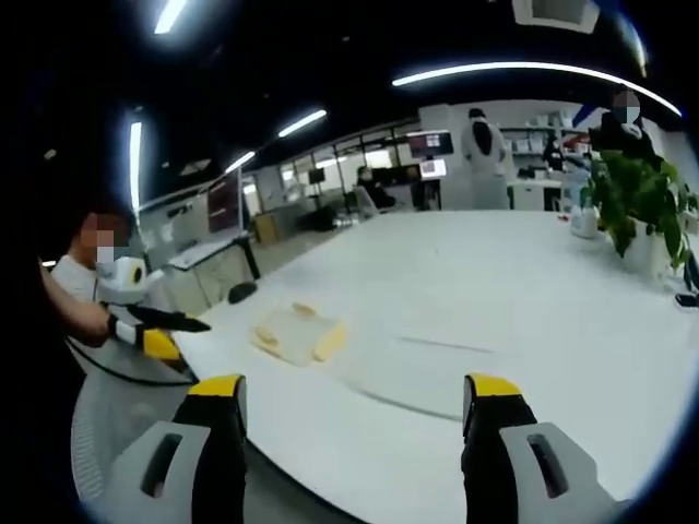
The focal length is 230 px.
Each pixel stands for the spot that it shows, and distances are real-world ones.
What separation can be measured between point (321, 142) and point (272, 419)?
5928 millimetres

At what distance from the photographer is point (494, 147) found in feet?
6.213

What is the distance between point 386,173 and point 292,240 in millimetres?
2643

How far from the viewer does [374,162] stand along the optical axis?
5.141 meters

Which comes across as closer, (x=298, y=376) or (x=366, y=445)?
(x=366, y=445)

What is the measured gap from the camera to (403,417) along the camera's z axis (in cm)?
20.7

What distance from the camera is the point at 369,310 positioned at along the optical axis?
423 mm

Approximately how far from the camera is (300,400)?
256 millimetres

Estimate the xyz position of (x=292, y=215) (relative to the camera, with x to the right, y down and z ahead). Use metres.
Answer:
(-1.384, -1.224, 5.070)

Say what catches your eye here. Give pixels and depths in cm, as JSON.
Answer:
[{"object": "container", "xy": [298, 332], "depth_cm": 39.7}]

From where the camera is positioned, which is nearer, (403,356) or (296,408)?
(296,408)

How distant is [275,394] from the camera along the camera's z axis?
0.881ft

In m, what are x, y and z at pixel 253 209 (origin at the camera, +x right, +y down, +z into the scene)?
(-2.377, -1.447, 5.083)

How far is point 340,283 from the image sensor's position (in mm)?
564

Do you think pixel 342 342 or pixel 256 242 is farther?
pixel 256 242

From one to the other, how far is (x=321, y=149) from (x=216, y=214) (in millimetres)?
5101

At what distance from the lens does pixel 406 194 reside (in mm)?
4470

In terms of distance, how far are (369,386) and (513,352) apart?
197 millimetres
